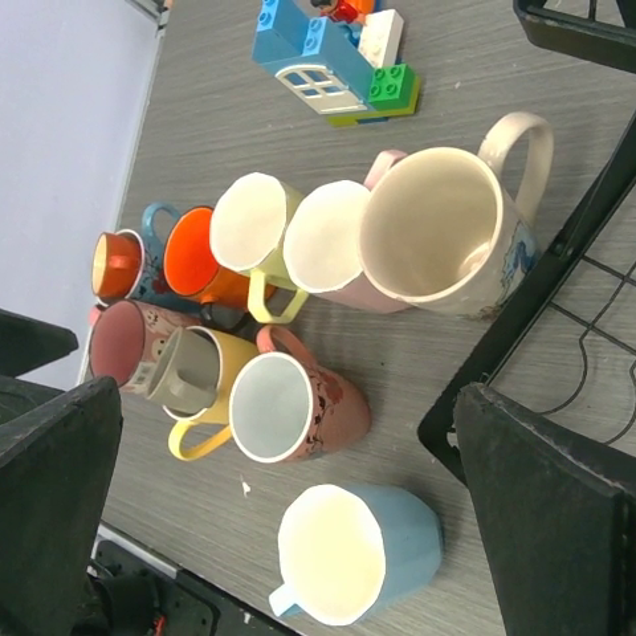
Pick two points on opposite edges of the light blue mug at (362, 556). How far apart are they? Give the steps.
Actual span ≈ 11.1 cm
Edge pixels: (278, 544), (438, 567)
Span in the image = √((438 - 278)² + (567 - 544)²) = 162 px
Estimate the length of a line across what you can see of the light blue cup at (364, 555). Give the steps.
Actual span ≈ 11.4 cm
Edge pixels: (278, 543), (439, 567)
Span in the image = √((439 - 278)² + (567 - 543)²) = 163 px
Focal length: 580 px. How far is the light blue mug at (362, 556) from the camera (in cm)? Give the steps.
Distance from the camera = focal length × actual span / span in the image = 580 × 11.1 / 162 = 39.7 cm
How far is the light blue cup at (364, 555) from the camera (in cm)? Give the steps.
Distance from the camera = focal length × actual span / span in the image = 580 × 11.4 / 163 = 40.6 cm
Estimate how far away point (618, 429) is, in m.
0.370
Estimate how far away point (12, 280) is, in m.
0.755
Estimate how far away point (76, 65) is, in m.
0.793
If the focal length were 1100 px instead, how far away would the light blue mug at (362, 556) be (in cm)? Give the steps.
Distance from the camera = focal length × actual span / span in the image = 1100 × 11.1 / 162 = 75.4 cm
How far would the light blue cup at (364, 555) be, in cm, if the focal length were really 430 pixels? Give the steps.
Distance from the camera = focal length × actual span / span in the image = 430 × 11.4 / 163 = 30.1 cm
